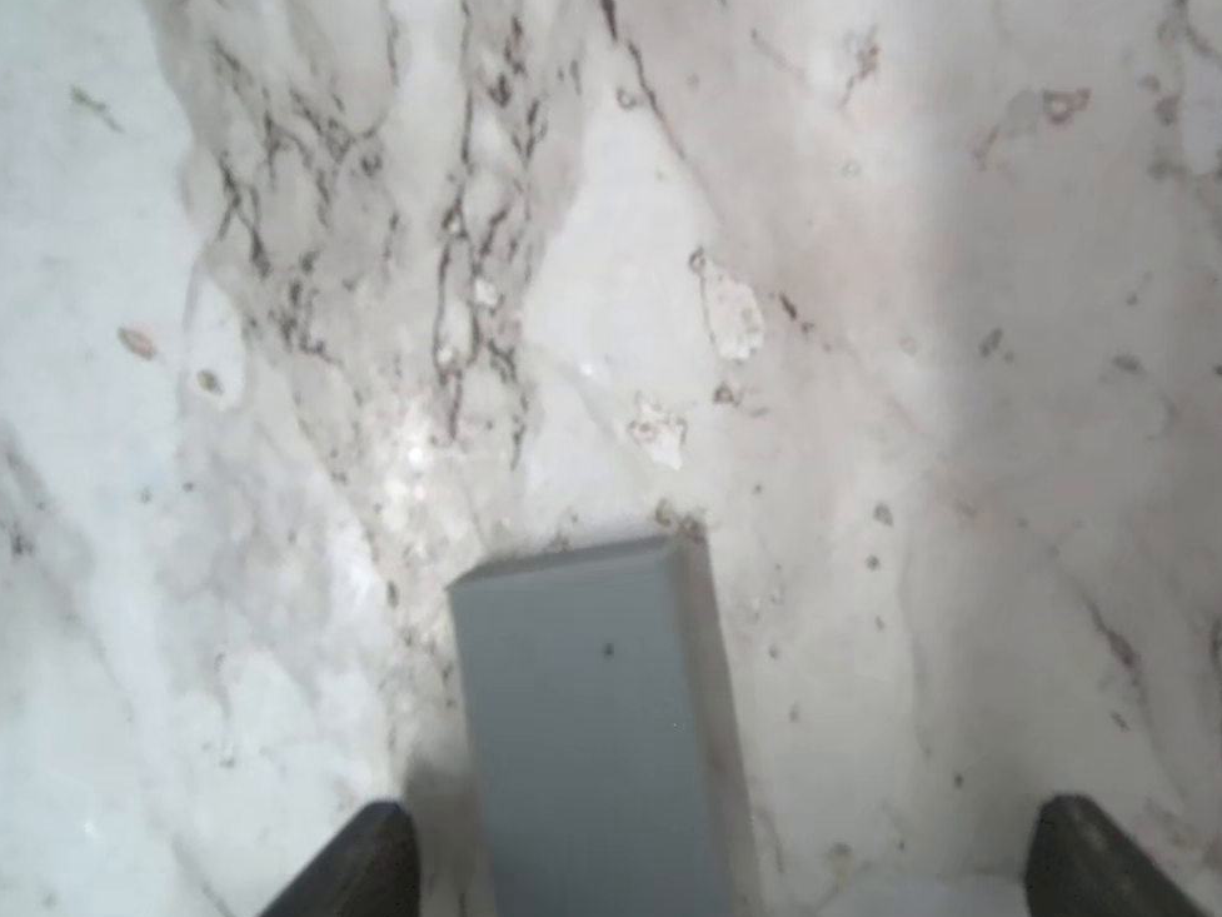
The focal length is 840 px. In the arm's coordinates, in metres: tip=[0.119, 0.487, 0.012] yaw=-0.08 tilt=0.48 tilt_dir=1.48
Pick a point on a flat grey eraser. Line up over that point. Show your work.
Flat grey eraser: at (599, 775)
Going straight down, the gripper lands at: (704, 857)
Error right in the picture: about -0.011 m
Error up in the picture: about 0.011 m
Picture right, in the arm's axes = (cos(yaw), sin(yaw)) = (cos(-0.08), sin(-0.08)) = (0.997, -0.080)
Picture up, in the arm's axes = (-sin(yaw), cos(yaw)) = (0.080, 0.997)
Move = error right * picture right + error up * picture up = -0.011 * (0.997, -0.080) + 0.011 * (0.080, 0.997) = (-0.010, 0.012) m
Target = tip + move = (0.119, 0.487) + (-0.010, 0.012) = (0.109, 0.499) m
Distance to move = sqrt((-0.010)^2 + 0.012^2) = 0.016 m
Lined up before moving (within 0.02 m)? 0.016 < 0.02, so yes
